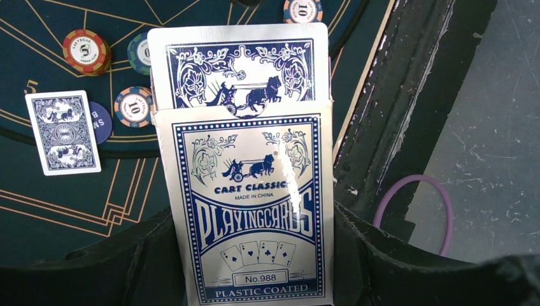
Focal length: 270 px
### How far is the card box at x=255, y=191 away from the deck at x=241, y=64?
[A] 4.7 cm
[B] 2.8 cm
A

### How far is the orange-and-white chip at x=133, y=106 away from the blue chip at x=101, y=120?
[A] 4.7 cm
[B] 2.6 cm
A

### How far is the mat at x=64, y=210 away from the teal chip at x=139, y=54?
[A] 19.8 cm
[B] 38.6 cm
A

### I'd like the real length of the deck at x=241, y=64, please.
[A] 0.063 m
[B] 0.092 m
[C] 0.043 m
A

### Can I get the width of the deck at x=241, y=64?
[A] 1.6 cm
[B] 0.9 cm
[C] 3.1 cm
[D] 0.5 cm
C

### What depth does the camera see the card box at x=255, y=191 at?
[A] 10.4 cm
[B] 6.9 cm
A

